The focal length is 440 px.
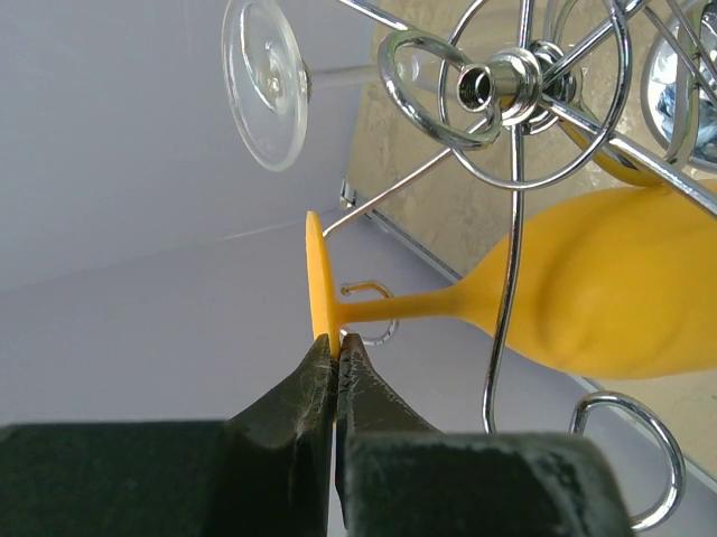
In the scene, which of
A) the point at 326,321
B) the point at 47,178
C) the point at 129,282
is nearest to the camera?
the point at 326,321

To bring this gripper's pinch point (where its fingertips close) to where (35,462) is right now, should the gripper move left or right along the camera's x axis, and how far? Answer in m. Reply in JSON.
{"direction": "left", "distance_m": 0.016}

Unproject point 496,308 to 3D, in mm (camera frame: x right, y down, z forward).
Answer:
(48, 13, 156)

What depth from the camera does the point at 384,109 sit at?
1.977 feet

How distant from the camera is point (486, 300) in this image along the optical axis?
15.7 cm

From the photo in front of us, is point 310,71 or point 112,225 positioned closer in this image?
point 112,225

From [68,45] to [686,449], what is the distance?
0.713 meters

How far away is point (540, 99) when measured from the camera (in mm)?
113

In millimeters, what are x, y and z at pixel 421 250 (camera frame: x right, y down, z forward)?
(86, -33, 654)

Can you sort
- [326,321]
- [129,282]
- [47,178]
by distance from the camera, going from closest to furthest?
1. [326,321]
2. [47,178]
3. [129,282]

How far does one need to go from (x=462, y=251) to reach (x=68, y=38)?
1.565ft

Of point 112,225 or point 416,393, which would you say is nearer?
point 416,393

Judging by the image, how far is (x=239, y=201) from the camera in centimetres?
62.5

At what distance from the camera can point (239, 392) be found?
1.486 ft

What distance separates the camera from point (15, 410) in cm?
39.3

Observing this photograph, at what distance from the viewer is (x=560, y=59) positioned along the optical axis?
0.364 feet

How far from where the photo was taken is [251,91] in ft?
0.608

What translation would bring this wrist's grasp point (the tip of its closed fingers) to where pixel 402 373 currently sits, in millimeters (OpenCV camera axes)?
(54, 94, 365)

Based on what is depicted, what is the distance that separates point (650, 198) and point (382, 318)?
103mm

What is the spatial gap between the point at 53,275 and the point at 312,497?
0.585 m

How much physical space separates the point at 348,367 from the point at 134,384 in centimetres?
40.8

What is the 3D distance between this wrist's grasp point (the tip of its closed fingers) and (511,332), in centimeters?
6.4

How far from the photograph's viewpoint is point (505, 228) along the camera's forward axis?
1.674ft

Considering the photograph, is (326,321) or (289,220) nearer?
(326,321)

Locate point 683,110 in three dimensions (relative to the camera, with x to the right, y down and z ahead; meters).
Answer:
(0.143, -0.072, 0.192)

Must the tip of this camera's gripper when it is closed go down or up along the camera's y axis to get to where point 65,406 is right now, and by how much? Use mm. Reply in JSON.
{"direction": "down", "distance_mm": 102}

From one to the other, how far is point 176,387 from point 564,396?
44.1cm
